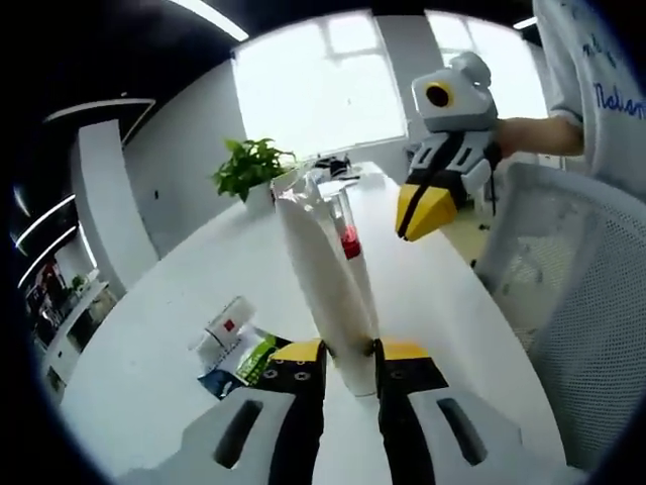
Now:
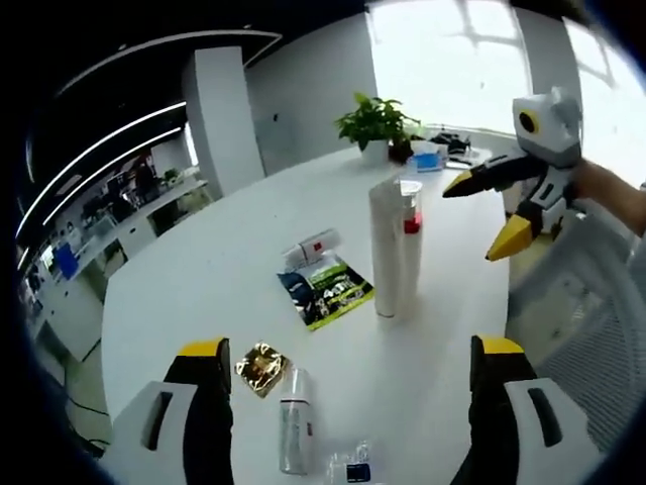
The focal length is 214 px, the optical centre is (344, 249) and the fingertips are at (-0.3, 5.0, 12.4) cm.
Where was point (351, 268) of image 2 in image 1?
[281, 337]
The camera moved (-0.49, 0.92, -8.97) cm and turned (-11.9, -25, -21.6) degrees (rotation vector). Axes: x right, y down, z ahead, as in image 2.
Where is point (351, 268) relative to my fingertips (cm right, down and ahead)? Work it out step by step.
In image 1: (281, 337)
Lens distortion: small
With the camera's turn undone = (281, 337) rotated by (11.9, 25, 21.6) degrees = (358, 276)
Disparity in y = 276 - 268 = 8 px, too small to triangulate
Depth ≈ 36.4 cm
Right of the camera = (x - centre x) × depth / focal length = (351 - 344) × 36.4 / 214 = 1.2 cm
Down from the camera = (y - centre y) × depth / focal length = (268 - 249) × 36.4 / 214 = 3.2 cm
From the fingertips = (right, down, depth) - fingertips = (1.2, 3.2, 36.4) - (-0.3, 5.0, 12.4) = (1.5, -1.8, 24.0) cm
If I closed now, would that point be between the fingertips? no
